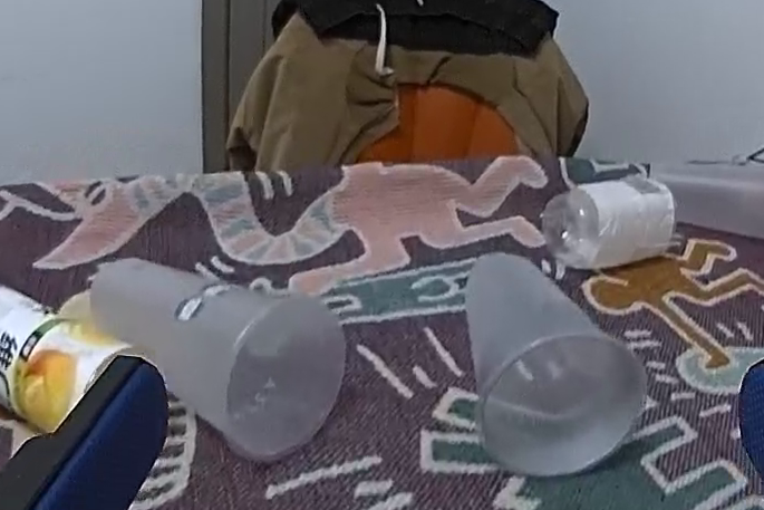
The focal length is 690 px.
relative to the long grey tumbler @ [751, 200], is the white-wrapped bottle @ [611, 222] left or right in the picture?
Left.
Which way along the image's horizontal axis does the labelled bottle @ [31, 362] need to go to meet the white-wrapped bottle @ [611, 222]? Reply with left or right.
Right.
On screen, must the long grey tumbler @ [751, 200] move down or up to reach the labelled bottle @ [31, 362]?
Down.
